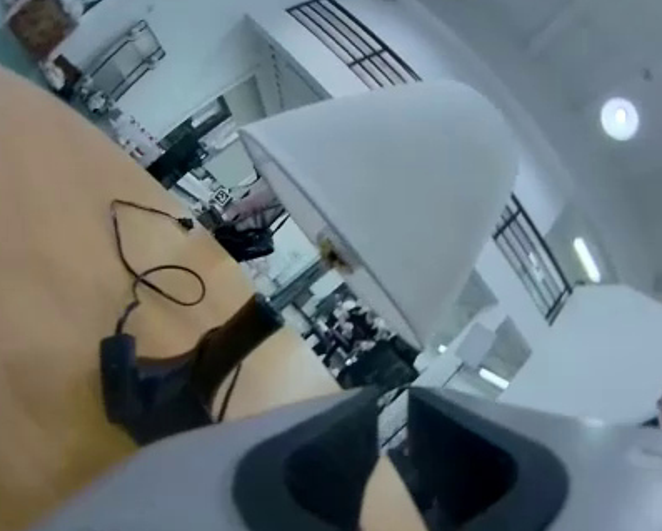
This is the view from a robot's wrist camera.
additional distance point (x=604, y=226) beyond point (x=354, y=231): 7.5 ft
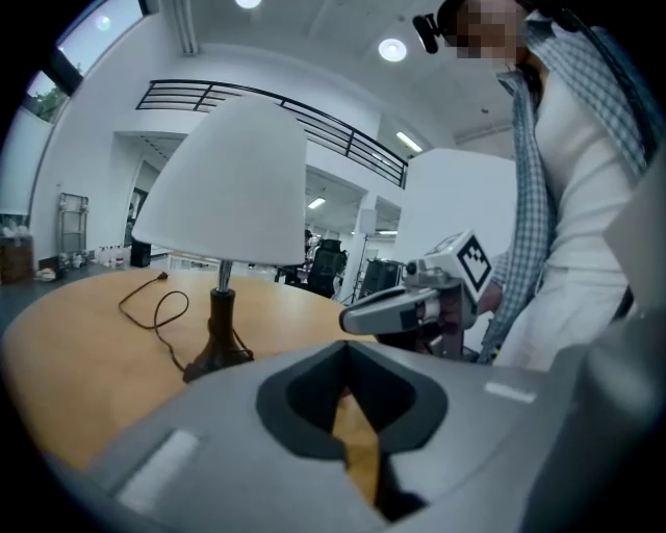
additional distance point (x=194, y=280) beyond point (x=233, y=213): 1.2 ft
